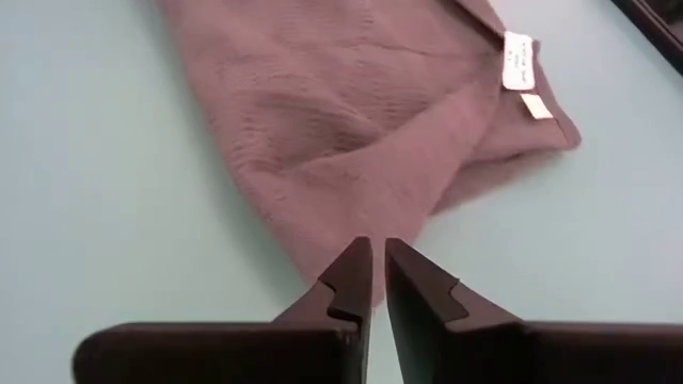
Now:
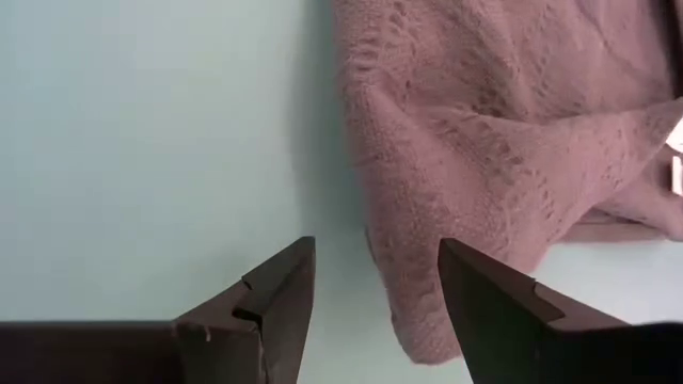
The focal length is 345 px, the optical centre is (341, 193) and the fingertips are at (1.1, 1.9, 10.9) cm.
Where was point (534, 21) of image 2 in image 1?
[352, 74]
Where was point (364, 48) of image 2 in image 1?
[236, 153]
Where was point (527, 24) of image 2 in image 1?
[348, 78]
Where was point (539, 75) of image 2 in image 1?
[381, 101]
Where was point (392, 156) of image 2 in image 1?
[276, 210]
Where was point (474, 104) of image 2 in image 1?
[335, 146]
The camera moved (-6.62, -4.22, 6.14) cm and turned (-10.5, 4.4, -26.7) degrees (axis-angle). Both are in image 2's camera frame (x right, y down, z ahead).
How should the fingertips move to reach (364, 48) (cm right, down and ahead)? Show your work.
In image 1: (236, 153)
Lens distortion: small
Without the rotation = (236, 153) rotated by (10.5, -4.4, 26.7) degrees = (248, 34)
Disparity in x = 248 - 364 = -116 px
Pixels from centre = 248 - 341 = -93 px
Depth = (focal length · move right - pixels from centre · move ahead) / disparity = (345 · (-6.62) - (-93) · 6.14) / (-116) = (-2283.9 - (-571.02)) / (-116) = -1712.88 / (-116) = 14.8 cm
Right of the camera = (x - centre x) · depth / focal length = (364 - 341) · 14.8 / 345 = 1.0 cm
Down from the camera = (y - centre y) · depth / focal length = (48 - 193) · 14.8 / 345 = -6.2 cm
Offset = (right, down, depth) - fingertips = (1.0, -6.2, 14.8) - (1.1, 1.9, 10.9) = (-0.1, -8.1, 3.9) cm
Between the fingers? no
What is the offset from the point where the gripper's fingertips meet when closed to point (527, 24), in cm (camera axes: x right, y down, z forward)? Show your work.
In image 1: (348, 78)
Lens distortion: small
Without the rotation = (348, 78) rotated by (10.5, -4.4, 26.7) degrees = (392, 16)
Disparity in x = 392 - 527 = -135 px
Pixels from centre = 392 - 341 = 51 px
Depth = (focal length · move right - pixels from centre · move ahead) / disparity = (345 · (-6.62) - 51 · 6.14) / (-135) = (-2283.9 - 313.14) / (-135) = -2597.04 / (-135) = 19.2 cm
Right of the camera ≈ 10.5 cm
Down from the camera ≈ -9.5 cm
Offset = (right, down, depth) - fingertips = (10.5, -9.5, 19.2) - (1.1, 1.9, 10.9) = (9.4, -11.4, 8.3) cm
Between the fingers? no
